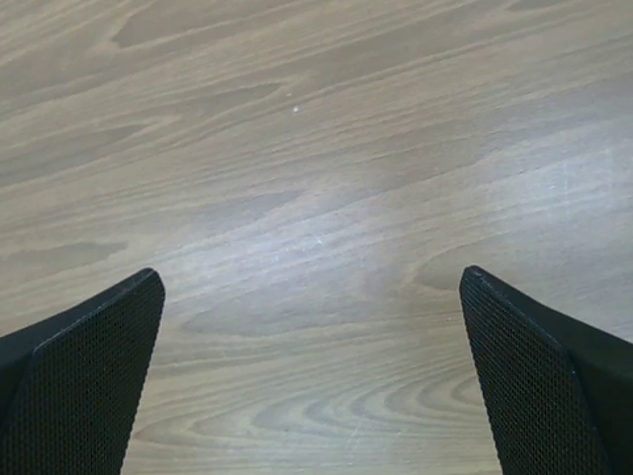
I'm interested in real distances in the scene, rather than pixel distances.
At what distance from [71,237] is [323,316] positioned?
19.8 centimetres

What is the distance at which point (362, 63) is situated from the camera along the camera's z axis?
0.317 metres

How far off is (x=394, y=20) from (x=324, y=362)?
215 mm

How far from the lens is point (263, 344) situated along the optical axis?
0.331 metres

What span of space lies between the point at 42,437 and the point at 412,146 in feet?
0.835

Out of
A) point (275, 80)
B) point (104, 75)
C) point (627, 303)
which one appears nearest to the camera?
point (627, 303)

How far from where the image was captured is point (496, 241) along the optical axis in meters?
0.291

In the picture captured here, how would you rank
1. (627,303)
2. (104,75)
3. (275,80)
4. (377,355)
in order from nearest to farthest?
(627,303) → (377,355) → (275,80) → (104,75)

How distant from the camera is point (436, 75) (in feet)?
0.995

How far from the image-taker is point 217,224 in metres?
0.343

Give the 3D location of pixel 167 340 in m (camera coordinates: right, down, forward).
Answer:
(-0.100, 0.069, 0.352)

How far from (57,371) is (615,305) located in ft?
0.890

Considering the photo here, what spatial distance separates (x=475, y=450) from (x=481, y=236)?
12.0 cm

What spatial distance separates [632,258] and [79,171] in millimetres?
364

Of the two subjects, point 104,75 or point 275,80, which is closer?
point 275,80

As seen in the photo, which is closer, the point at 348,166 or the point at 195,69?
the point at 348,166

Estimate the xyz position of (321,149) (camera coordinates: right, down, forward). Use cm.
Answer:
(0.3, -5.6, 32.3)

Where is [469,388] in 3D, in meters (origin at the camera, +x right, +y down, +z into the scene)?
(0.086, 0.085, 0.293)

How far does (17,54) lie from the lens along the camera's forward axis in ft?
1.315

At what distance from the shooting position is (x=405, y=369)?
11.97 inches

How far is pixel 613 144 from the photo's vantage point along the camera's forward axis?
0.274 meters

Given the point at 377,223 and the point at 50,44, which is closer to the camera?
the point at 377,223

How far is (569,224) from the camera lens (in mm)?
280
